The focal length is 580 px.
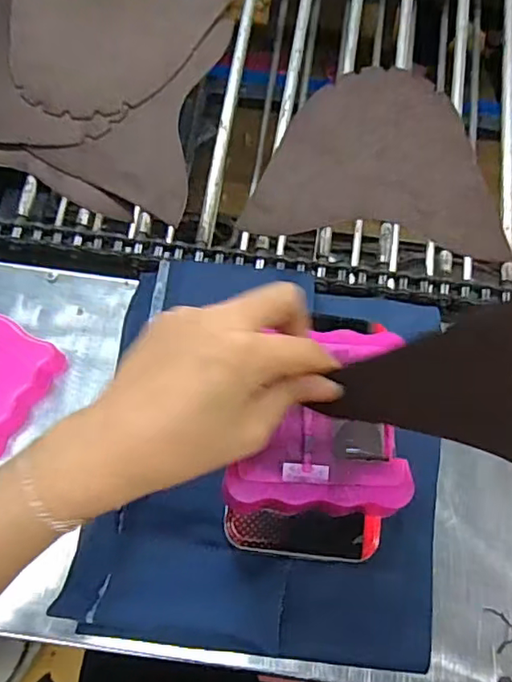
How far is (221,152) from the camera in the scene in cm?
59.8

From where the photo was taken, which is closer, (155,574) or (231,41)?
(155,574)

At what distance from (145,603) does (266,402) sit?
0.743 feet

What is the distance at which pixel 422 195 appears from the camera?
1.844ft

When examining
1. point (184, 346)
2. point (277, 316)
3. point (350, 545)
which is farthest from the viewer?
point (350, 545)

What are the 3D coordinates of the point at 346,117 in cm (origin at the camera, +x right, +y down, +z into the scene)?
(9.1, -22.1, 60.5)

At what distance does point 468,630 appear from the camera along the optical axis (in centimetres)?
40.3

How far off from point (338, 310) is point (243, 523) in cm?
22.0

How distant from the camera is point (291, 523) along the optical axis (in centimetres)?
34.6

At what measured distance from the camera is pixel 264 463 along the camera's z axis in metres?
0.320

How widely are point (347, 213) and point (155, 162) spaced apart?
0.193 metres

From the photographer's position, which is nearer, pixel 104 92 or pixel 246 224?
pixel 246 224

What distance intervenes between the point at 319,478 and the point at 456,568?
0.182 meters

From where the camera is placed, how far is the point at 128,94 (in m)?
0.615

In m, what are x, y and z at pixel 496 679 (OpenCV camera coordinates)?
(0.175, 0.246, 0.389)

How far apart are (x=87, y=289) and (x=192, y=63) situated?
0.276 meters

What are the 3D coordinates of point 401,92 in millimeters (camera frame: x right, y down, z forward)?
(152, -256, 628)

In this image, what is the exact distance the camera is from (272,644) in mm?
388

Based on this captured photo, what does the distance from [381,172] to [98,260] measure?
28.3 cm

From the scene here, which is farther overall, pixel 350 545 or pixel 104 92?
pixel 104 92

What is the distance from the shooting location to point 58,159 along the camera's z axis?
1.931 ft

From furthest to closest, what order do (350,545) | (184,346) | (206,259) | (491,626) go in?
(206,259), (491,626), (350,545), (184,346)

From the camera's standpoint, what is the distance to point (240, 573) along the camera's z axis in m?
0.414
